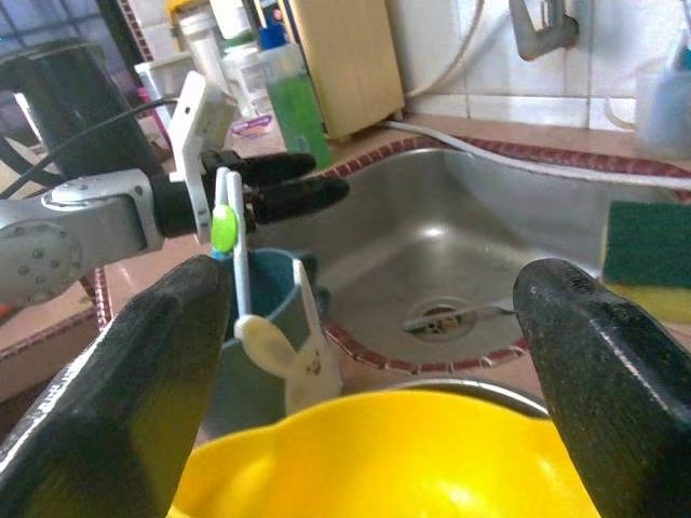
> Need to know how much deeper the point at x=417, y=303 is than the point at x=583, y=300.
(A) 40.3 in
(B) 20.1 in
B
> what's the real distance the point at x=417, y=303 to the point at x=343, y=33
(A) 8.7 in
(B) 16.0 in
B
> Figure out whether the point at x=334, y=430 or the point at x=377, y=286 is nearer the camera.
(A) the point at x=334, y=430
(B) the point at x=377, y=286
A
